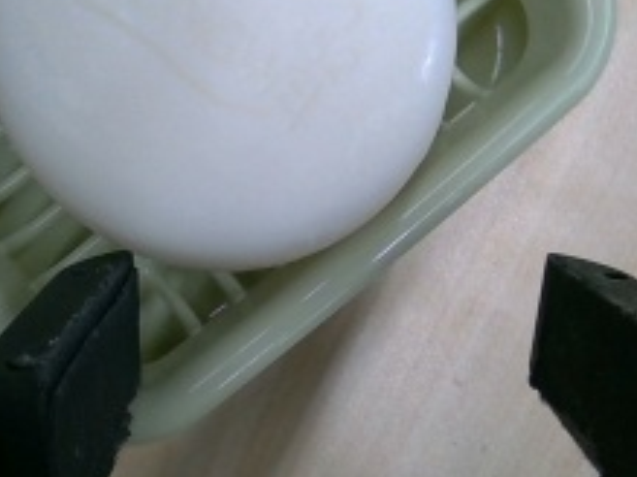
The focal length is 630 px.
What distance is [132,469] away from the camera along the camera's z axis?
0.13 m

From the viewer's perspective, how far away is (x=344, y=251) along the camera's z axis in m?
0.11

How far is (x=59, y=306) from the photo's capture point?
0.247 ft

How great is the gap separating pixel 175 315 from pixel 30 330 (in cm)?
4.6

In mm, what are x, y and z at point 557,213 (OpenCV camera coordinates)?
(53, -5, 144)

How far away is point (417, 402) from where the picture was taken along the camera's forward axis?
0.458ft

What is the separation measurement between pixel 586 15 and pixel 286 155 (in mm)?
65

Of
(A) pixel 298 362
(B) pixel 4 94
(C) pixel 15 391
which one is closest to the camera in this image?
(C) pixel 15 391

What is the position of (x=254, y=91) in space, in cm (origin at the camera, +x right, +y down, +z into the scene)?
(-0.9, -2.0, 8.5)

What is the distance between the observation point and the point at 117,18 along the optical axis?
0.08m

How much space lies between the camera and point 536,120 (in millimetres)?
112

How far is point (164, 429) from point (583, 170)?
106mm

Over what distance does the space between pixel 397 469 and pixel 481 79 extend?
85 millimetres

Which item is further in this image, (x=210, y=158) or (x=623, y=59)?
(x=623, y=59)

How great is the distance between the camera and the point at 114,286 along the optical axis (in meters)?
0.08

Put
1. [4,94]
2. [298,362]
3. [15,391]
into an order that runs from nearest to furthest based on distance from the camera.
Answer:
[15,391] → [4,94] → [298,362]

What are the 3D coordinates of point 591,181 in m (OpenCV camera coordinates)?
(0.061, -0.013, 0.146)

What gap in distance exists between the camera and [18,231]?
119 millimetres

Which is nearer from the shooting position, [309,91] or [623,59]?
[309,91]

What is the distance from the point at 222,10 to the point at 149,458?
0.303ft

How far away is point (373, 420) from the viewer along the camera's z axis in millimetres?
138

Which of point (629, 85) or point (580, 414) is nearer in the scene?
point (580, 414)

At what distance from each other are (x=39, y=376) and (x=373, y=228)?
0.06 m
